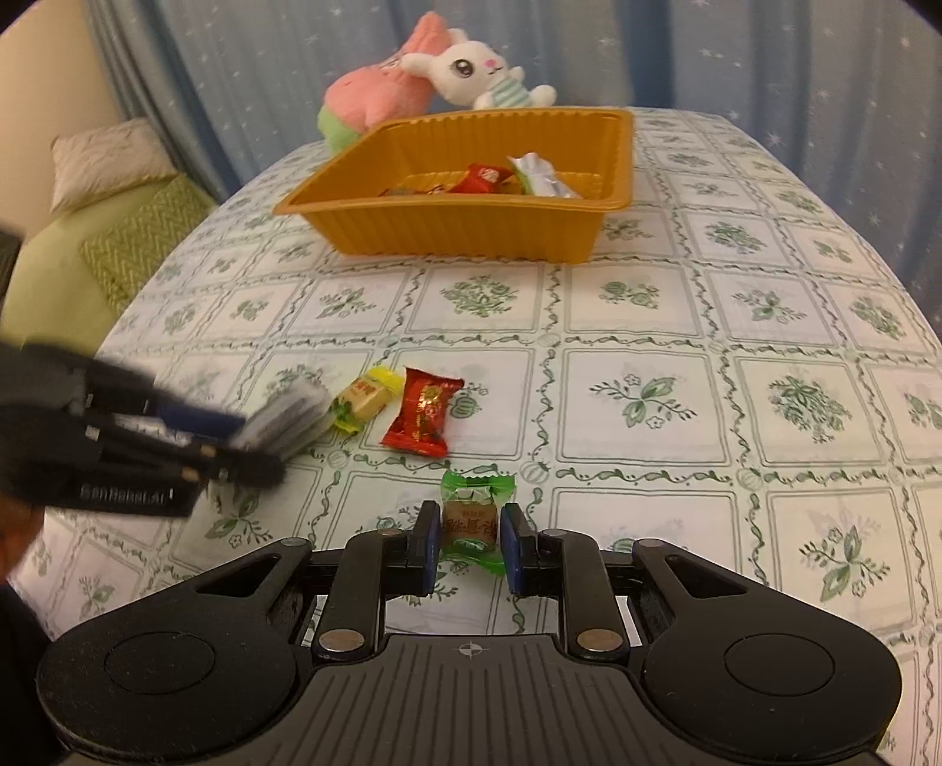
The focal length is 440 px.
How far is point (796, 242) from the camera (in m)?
0.276
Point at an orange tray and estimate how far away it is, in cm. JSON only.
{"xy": [587, 145], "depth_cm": 35.7}
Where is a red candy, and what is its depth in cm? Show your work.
Position in the image: (417, 429)
Endpoints: (413, 452), (432, 374)
Size in pixels = √((432 - 413)² + (452 - 374)²) = 80 px
True size ≈ 4.1 cm
Distance = focal length × true size / size in pixels = 440 × 4.1 / 80 = 22.5 cm
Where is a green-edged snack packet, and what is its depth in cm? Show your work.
Position in the image: (472, 501)
Endpoints: (472, 562), (479, 476)
Size in pixels = √((479 - 472)² + (562 - 476)²) = 86 px
True size ≈ 2.9 cm
Distance = focal length × true size / size in pixels = 440 × 2.9 / 86 = 14.8 cm
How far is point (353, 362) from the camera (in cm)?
26.7
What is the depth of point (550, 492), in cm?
18.9
